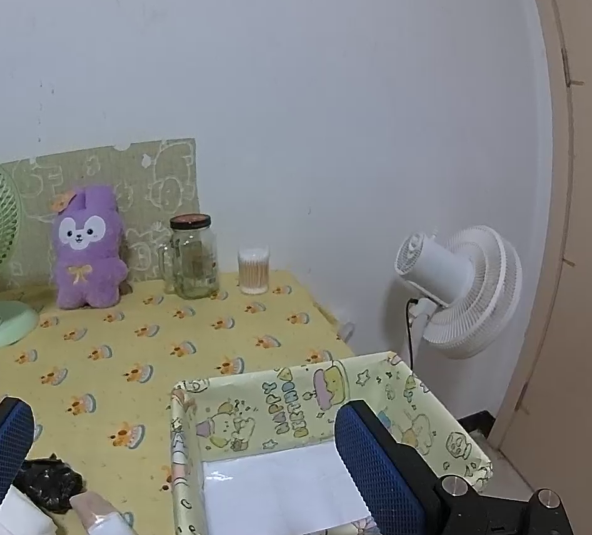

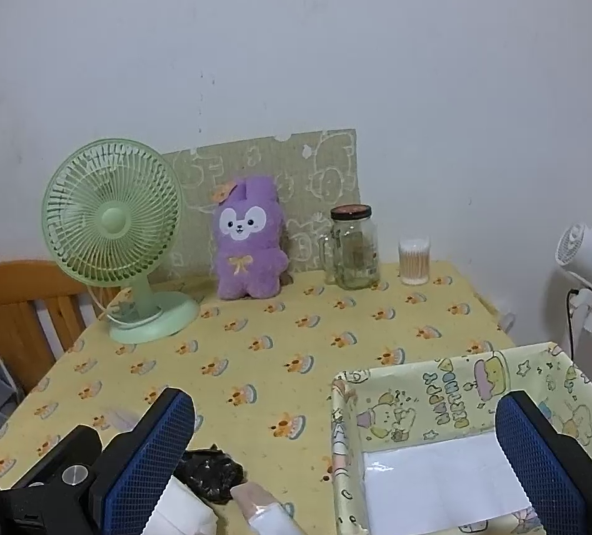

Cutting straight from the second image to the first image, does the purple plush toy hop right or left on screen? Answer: left
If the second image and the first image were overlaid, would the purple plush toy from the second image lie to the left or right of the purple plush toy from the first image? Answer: right
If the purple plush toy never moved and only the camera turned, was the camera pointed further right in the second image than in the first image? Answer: no
